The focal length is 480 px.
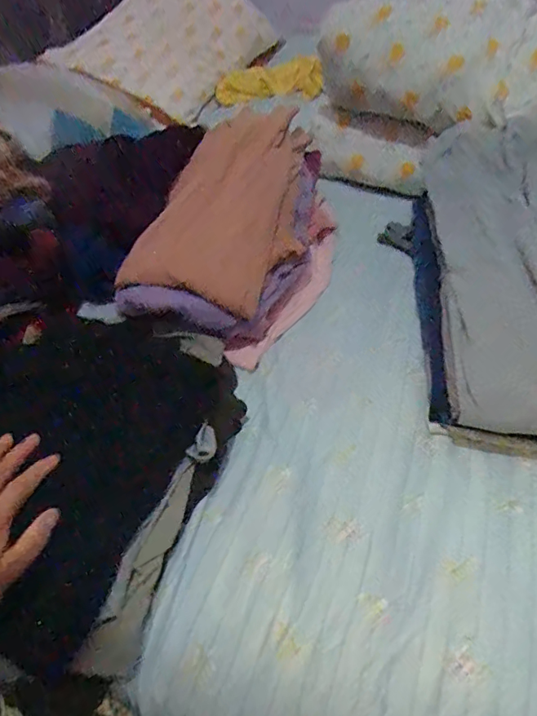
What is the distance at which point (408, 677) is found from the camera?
0.391m

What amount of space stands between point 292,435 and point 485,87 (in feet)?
2.052

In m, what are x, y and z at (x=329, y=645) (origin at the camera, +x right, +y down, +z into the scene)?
(0.051, 0.243, 0.406)

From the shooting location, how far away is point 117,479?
0.457 meters

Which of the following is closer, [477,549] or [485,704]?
[485,704]

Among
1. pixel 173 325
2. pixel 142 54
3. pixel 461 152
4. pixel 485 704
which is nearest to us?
pixel 485 704

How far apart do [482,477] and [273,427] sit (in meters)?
0.232

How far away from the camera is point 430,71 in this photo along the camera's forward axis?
76.5cm

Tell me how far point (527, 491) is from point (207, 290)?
420mm

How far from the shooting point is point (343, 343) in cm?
66.4

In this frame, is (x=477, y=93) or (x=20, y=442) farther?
(x=477, y=93)

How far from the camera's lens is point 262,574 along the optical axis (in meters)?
0.443

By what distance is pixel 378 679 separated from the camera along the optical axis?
391 millimetres

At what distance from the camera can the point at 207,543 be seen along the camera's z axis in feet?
1.506

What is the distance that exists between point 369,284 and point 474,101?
1.078ft

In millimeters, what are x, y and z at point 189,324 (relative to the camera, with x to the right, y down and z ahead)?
(-98, -41, 596)

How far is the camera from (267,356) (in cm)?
62.7

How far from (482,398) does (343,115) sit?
63.0 cm

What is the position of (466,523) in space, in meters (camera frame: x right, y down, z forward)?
(0.198, 0.166, 0.479)

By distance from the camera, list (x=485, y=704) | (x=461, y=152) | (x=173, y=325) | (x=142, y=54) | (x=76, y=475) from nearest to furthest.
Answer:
(x=485, y=704) → (x=76, y=475) → (x=173, y=325) → (x=461, y=152) → (x=142, y=54)

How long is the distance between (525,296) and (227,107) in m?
0.923

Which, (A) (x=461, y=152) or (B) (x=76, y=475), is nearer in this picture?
(B) (x=76, y=475)

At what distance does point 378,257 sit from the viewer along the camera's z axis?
0.787 m
